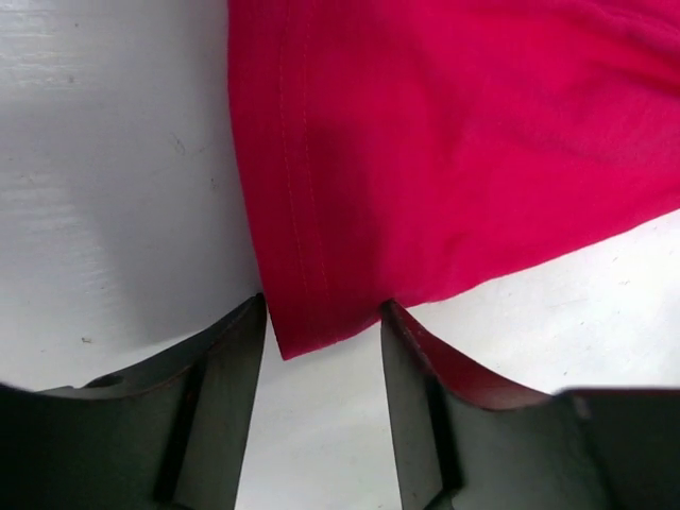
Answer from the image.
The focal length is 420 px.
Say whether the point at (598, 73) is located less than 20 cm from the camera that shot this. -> Yes
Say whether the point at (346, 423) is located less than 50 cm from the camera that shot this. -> Yes
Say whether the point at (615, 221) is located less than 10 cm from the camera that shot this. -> No
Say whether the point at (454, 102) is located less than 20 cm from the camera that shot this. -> Yes
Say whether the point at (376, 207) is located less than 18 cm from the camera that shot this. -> Yes
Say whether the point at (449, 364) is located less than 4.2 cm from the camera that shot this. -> No
